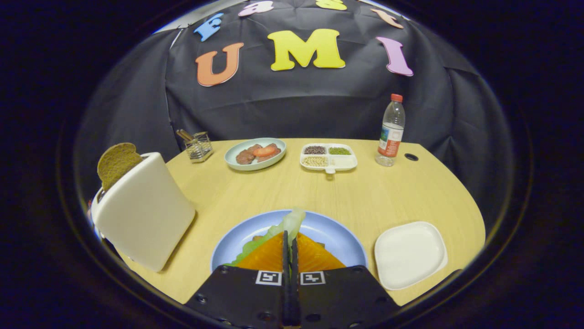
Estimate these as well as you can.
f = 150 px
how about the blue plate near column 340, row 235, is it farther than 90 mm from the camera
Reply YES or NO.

YES

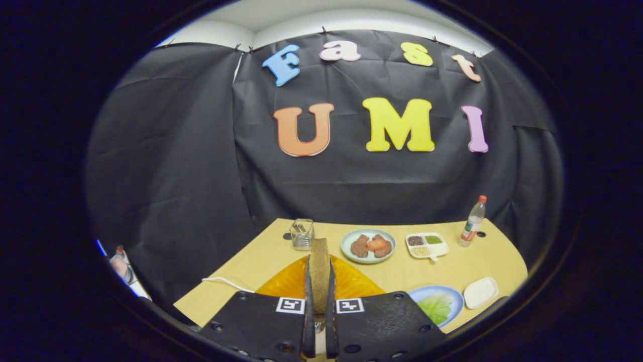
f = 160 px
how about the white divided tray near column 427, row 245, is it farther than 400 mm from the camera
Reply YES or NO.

YES

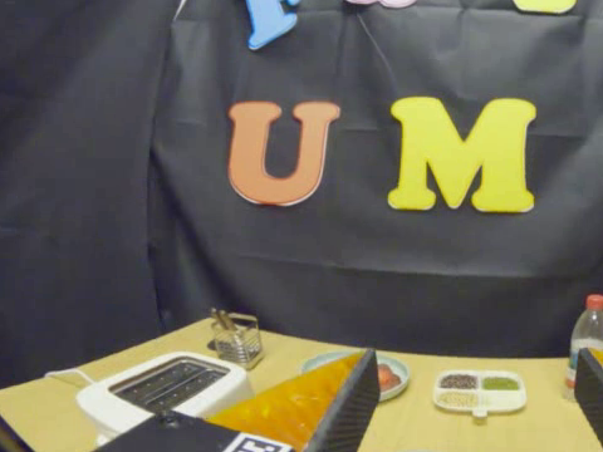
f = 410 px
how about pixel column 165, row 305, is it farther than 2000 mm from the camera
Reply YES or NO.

NO

